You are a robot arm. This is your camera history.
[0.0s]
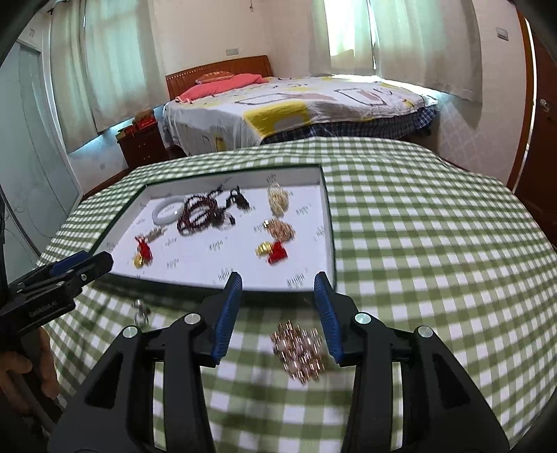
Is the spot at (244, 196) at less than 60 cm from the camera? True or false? True.
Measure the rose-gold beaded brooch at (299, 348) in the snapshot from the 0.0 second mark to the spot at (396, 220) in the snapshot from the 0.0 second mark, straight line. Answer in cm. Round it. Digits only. 20
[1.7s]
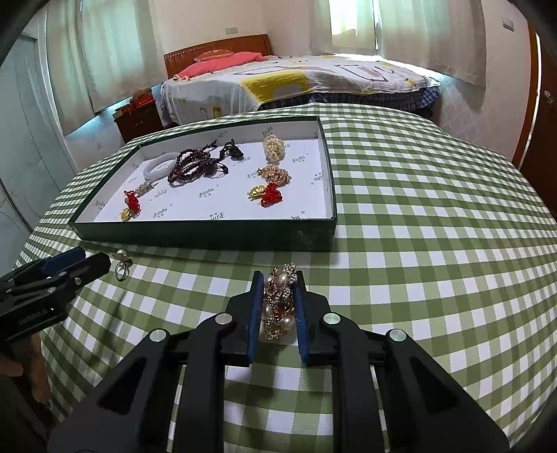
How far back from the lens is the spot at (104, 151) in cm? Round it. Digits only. 177
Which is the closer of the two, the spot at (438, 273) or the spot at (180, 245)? spot at (438, 273)
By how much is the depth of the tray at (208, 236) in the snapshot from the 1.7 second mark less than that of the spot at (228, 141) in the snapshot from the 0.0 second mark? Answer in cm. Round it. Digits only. 51
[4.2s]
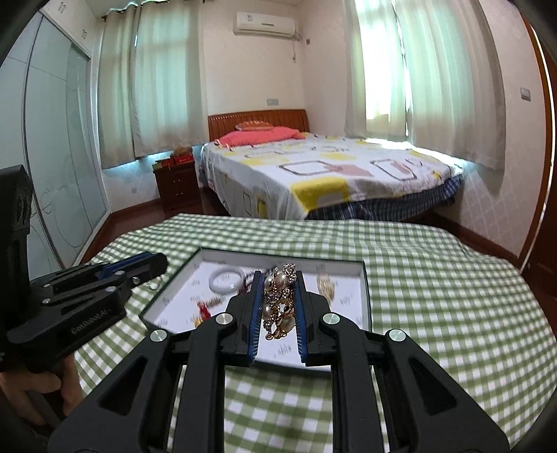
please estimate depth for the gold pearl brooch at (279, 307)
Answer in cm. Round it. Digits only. 11
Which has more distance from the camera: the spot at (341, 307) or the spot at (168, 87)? spot at (168, 87)
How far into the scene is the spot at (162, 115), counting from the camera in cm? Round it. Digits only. 194
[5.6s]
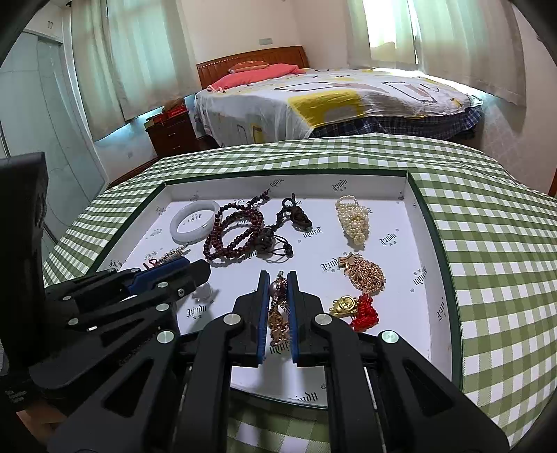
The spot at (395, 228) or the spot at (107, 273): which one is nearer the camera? spot at (107, 273)
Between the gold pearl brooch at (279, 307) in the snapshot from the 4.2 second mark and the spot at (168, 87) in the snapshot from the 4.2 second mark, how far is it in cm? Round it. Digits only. 267
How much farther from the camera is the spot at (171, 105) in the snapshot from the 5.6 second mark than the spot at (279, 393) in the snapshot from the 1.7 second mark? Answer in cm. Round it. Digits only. 160
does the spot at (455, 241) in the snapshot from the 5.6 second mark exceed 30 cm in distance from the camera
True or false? False.
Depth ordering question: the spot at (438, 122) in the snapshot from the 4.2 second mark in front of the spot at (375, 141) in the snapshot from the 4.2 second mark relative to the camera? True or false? True.
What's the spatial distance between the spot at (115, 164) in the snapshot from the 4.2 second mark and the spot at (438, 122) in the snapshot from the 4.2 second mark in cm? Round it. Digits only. 312
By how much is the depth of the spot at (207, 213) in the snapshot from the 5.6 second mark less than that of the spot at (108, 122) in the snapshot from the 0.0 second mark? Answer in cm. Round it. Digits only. 128
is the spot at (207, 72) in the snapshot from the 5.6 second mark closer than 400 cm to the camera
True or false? True.
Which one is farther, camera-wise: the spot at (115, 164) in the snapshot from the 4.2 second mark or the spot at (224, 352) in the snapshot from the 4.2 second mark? spot at (115, 164) in the snapshot from the 4.2 second mark
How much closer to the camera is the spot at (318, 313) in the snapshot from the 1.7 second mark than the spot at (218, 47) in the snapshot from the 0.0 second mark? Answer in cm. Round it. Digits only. 181
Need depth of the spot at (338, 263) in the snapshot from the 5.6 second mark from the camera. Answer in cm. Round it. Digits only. 17
